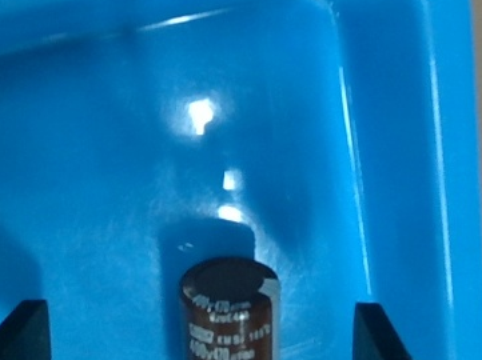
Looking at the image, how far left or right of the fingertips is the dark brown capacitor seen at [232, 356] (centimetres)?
right by 1.0
